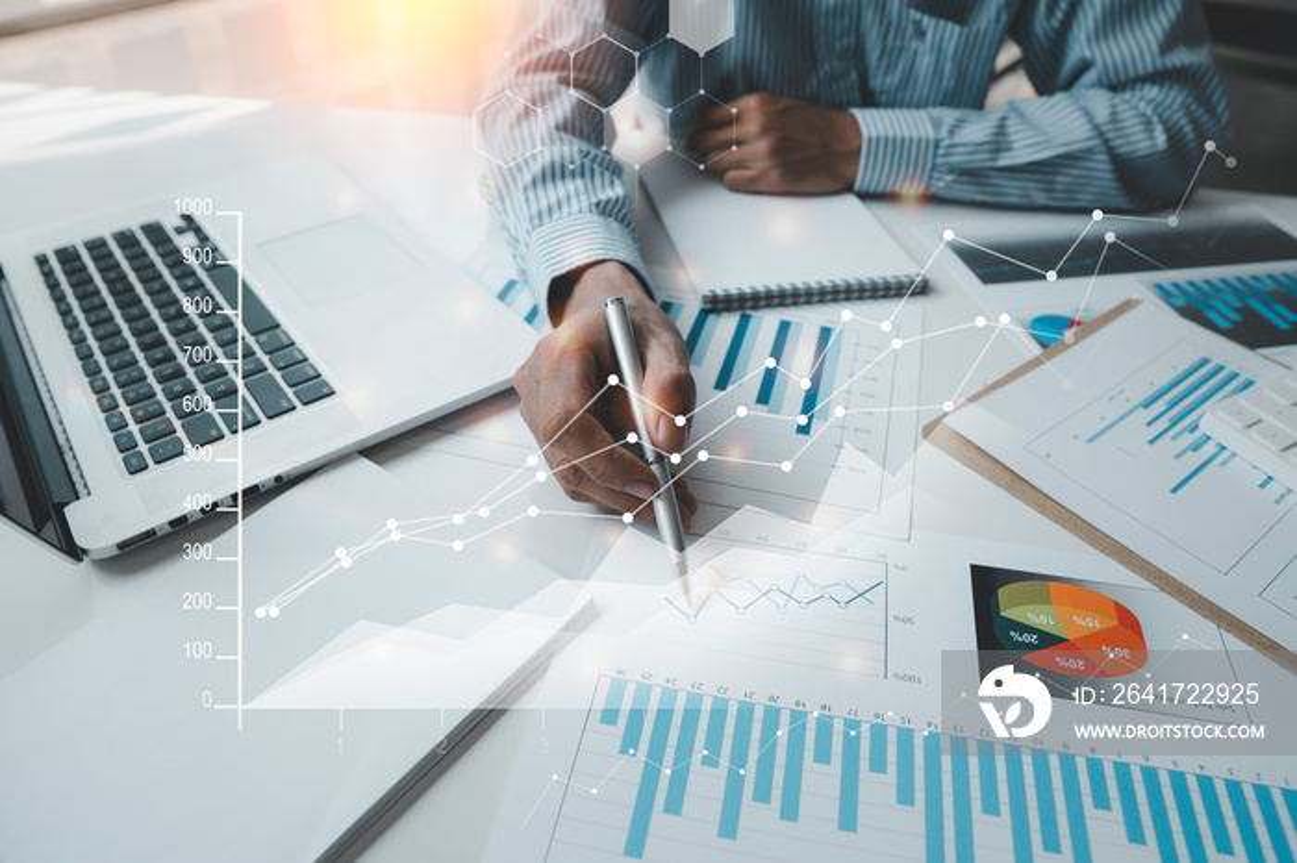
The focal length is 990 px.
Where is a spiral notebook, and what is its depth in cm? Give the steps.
Location: (775, 245)
Edges: (656, 208), (927, 282)
Size in pixels = √((927 - 656)² + (282 - 208)²) = 281 px
Real size ≈ 18.5 cm
Depth = focal length × real size / size in pixels = 990 × 18.5 / 281 = 65.2 cm
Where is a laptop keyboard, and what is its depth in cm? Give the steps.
Location: (173, 343)
Edges: (54, 250), (277, 417)
Size in pixels = √((277 - 54)² + (417 - 250)²) = 279 px
Real size ≈ 14.8 cm
Depth = focal length × real size / size in pixels = 990 × 14.8 / 279 = 52.5 cm
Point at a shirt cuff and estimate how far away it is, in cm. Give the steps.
Location: (579, 250)
Edges: (527, 262), (634, 237)
Size in pixels = √((634 - 527)² + (262 - 237)²) = 110 px
Real size ≈ 6.7 cm
Depth = focal length × real size / size in pixels = 990 × 6.7 / 110 = 60.3 cm
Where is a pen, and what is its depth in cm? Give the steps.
Location: (642, 430)
Edges: (612, 300), (690, 612)
Size in pixels = √((690 - 612)² + (612 - 300)²) = 322 px
Real size ≈ 15.3 cm
Depth = focal length × real size / size in pixels = 990 × 15.3 / 322 = 47.0 cm
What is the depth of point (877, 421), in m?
0.531
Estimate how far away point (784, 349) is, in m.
0.576
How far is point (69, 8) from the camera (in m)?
0.906
